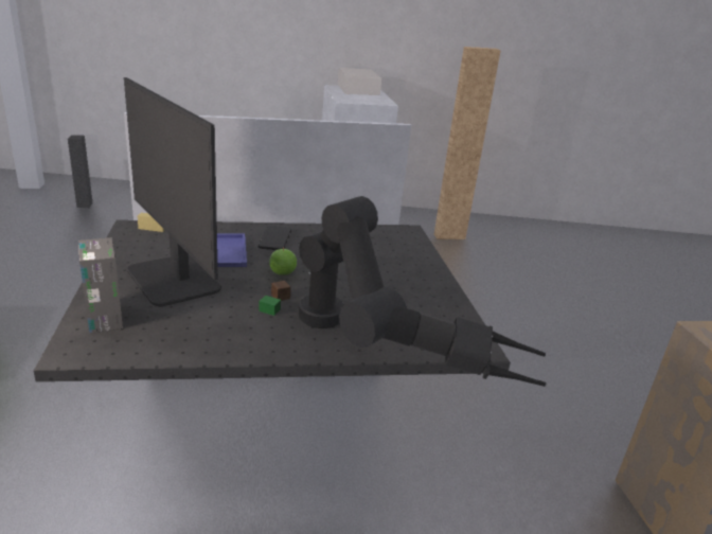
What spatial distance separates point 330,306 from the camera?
1.274 m

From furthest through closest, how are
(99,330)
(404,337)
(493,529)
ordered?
(493,529) > (99,330) > (404,337)

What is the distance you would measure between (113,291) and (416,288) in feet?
2.355

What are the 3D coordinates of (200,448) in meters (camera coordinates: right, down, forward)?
(-0.539, 0.631, 1.998)

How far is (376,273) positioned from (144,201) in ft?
2.435

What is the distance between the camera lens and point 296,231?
68.31 inches

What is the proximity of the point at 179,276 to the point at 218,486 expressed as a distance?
2.755 feet

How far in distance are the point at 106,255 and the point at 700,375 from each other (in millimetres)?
1592

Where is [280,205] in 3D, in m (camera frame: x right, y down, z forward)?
(-0.271, -0.222, 2.071)

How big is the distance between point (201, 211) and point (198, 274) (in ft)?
1.018

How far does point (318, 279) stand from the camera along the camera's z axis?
1.238 meters

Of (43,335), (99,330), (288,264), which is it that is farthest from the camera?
(43,335)

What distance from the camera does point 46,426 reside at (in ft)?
6.624

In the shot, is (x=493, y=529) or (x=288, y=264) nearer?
(x=288, y=264)

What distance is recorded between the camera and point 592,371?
104.07 inches

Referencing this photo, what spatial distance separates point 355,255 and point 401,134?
109.2 cm

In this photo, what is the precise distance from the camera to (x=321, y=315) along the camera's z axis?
1255 millimetres

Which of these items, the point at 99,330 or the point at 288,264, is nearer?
the point at 99,330

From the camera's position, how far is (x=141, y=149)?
1.385 m

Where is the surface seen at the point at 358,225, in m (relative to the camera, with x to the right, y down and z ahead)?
(0.005, -0.079, 1.103)

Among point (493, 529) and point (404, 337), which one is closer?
point (404, 337)

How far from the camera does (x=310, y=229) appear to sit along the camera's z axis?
69.26 inches

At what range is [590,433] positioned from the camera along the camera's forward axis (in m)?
2.265
